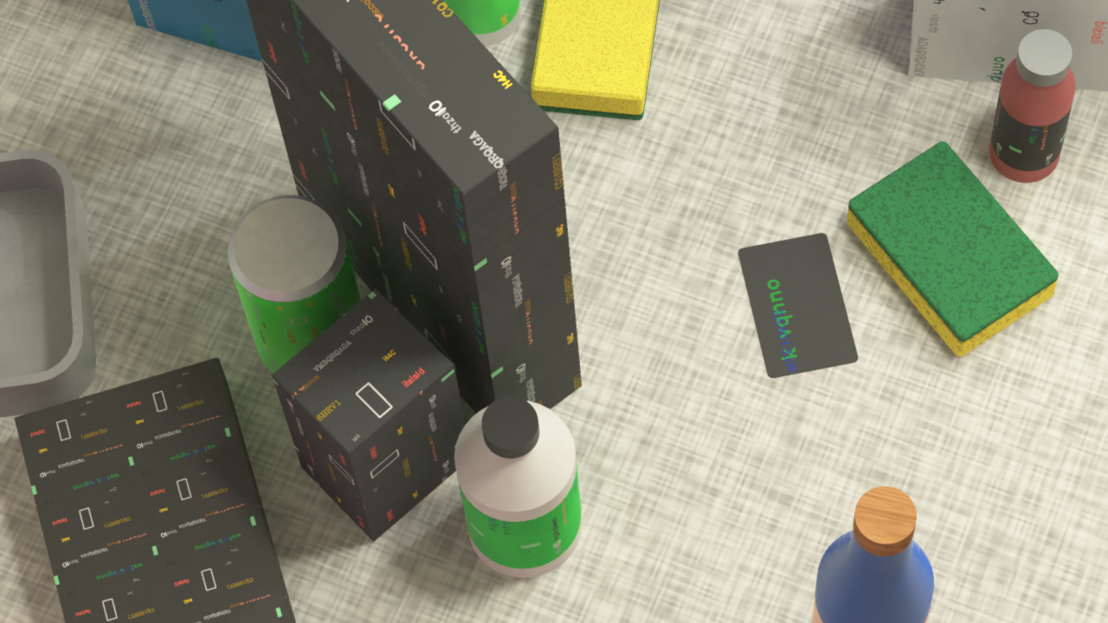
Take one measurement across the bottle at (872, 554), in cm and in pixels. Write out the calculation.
True span ≈ 5.1 cm
Edges: (824, 554), (924, 554)
Apparent span = 924 - 824 = 100 px
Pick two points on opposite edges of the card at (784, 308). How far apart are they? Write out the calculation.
True span ≈ 5.4 cm
Edges: (753, 316), (841, 294)
Apparent span = √((841 - 753)² + (316 - 294)²) = 91 px
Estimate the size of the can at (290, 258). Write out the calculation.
True span ≈ 8.3 cm
Edges: (270, 198), (316, 337)
Apparent span = √((316 - 270)² + (337 - 198)²) = 146 px
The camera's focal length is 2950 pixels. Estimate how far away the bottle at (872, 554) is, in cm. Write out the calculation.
Depth = focal length × true span / apparent span = 2950 × 5.1 / 100 = 150.4 cm
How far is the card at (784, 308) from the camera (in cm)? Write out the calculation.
Depth = focal length × true span / apparent span = 2950 × 5.4 / 91 = 175.1 cm
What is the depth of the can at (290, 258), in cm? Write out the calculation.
Depth = focal length × true span / apparent span = 2950 × 8.3 / 146 = 167.7 cm
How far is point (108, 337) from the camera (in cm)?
174.5
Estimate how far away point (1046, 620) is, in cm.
164.5
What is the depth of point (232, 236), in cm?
163.5
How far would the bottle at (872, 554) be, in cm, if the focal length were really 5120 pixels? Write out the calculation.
Depth = focal length × true span / apparent span = 5120 × 5.1 / 100 = 261.1 cm
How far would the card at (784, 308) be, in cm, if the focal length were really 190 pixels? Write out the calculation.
Depth = focal length × true span / apparent span = 190 × 5.4 / 91 = 11.3 cm
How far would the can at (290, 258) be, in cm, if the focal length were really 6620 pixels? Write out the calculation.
Depth = focal length × true span / apparent span = 6620 × 8.3 / 146 = 376.3 cm
